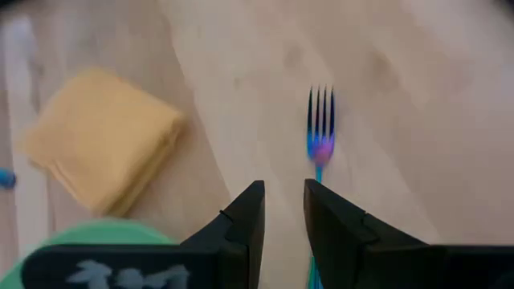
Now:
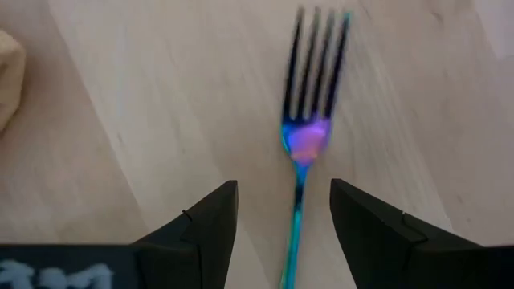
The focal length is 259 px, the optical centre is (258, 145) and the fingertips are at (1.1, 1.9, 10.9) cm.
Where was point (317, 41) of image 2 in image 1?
[320, 100]
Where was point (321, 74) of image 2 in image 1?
[324, 115]
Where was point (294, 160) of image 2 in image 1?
[314, 162]
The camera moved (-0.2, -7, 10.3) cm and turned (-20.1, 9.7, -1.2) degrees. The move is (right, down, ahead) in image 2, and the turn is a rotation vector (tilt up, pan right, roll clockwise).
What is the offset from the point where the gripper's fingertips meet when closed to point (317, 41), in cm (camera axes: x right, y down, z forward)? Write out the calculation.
In image 1: (320, 100)
Lens distortion: too large to triangulate
Depth by eye ≈ 11.9 cm
Right of the camera = (x − centre x) × depth ÷ focal length = (317 − 258) × 11.9 ÷ 259 = 2.7 cm
Down from the camera = (y − centre y) × depth ÷ focal length = (41 − 145) × 11.9 ÷ 259 = -4.8 cm
Offset = (right, down, depth) − fingertips = (2.7, -4.8, 11.9) − (1.1, 1.9, 10.9) = (1.6, -6.7, 1.0) cm
Between the fingers? no
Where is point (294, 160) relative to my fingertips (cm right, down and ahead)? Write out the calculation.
In image 1: (314, 162)
Lens distortion: small
With the camera's turn undone = (314, 162) rotated by (20.1, -9.7, 1.2) degrees = (271, 70)
Shift in y = 70 − 160 = -90 px
Pixels from centre = 70 − 145 = -75 px
Depth = (focal length × move down − pixels from centre × move ahead) ÷ shift = (259 × (-7) − (-75) × 10.3) ÷ (-90) = (-1813 − (-772.5)) ÷ (-90) = -1040.5 ÷ (-90) = 11.6 cm
Right of the camera = (x − centre x) × depth ÷ focal length = (294 − 258) × 11.6 ÷ 259 = 1.6 cm
Down from the camera = (y − centre y) × depth ÷ focal length = (160 − 145) × 11.6 ÷ 259 = 0.7 cm
Offset = (right, down, depth) − fingertips = (1.6, 0.7, 11.6) − (1.1, 1.9, 10.9) = (0.5, -1.2, 0.7) cm
Between the fingers? maybe
